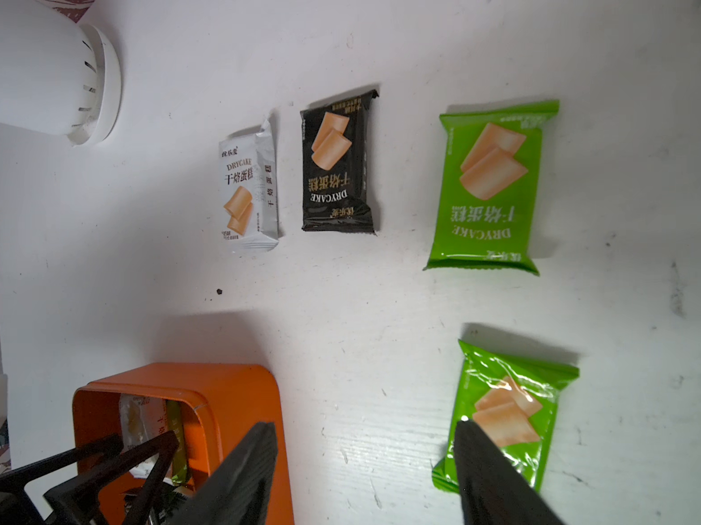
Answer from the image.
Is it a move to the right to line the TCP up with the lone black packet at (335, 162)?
No.
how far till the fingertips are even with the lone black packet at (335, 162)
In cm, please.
12.8 centimetres.
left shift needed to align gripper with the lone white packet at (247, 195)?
Yes.
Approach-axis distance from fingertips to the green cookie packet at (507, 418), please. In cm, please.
3.7 centimetres.
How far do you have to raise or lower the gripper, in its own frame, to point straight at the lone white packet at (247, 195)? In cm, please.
Up by 3.3 centimetres.
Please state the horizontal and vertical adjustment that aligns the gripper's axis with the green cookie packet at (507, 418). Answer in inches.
Right by 2.7 inches, down by 1.5 inches.
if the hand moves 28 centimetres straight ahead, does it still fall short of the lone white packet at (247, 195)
No.
